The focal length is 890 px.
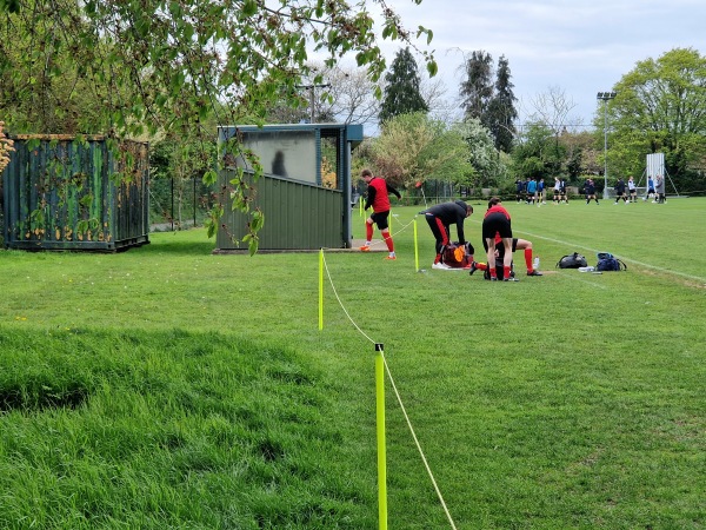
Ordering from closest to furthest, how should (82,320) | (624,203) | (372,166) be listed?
1. (82,320)
2. (624,203)
3. (372,166)

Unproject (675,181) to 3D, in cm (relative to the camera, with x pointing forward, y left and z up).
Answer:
(7131, -2597, 667)

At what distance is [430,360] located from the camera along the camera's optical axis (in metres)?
8.29

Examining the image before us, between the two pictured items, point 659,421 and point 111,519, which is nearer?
point 111,519

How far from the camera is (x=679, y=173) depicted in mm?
73500

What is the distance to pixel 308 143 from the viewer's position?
71.0 feet

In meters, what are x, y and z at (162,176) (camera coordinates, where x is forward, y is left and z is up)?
(32.28, 6.92, 3.23)

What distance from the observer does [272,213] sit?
21125 mm

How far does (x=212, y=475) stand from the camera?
4699mm

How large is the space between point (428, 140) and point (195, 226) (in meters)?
39.2

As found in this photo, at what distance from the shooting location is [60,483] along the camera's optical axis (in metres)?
4.41

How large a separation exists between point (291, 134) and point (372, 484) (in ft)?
56.7

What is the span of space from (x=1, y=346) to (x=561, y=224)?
26488mm

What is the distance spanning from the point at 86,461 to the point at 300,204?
1677cm

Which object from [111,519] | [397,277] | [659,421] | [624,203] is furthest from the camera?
[624,203]

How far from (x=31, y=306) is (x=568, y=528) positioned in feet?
30.3

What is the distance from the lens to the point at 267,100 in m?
6.55

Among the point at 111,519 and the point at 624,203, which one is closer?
the point at 111,519

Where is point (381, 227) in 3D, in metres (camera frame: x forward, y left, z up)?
(20.48, -0.67, 0.86)

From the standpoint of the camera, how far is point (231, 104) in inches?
251

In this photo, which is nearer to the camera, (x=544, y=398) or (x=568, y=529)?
(x=568, y=529)

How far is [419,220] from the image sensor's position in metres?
39.2

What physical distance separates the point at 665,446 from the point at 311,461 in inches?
91.9
